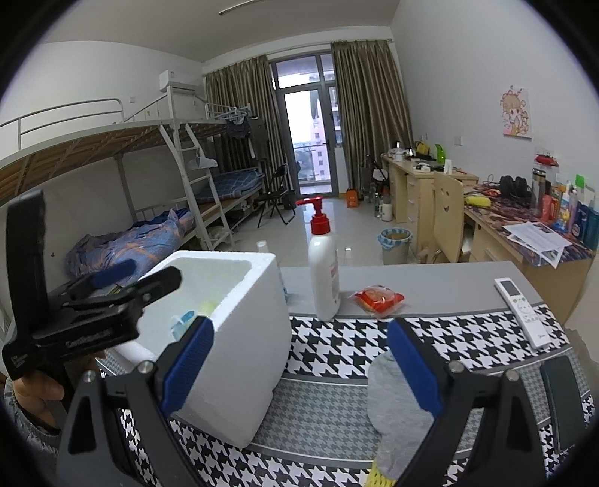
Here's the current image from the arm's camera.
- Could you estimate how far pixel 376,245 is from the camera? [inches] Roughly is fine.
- roughly 84 in
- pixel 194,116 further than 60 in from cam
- yes
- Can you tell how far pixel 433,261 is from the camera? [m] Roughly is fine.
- roughly 1.29 m
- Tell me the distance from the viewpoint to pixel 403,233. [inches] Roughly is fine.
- roughly 68 in
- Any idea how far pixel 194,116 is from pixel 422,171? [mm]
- roughly 3539 mm
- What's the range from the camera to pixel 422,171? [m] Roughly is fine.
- roughly 1.51 m
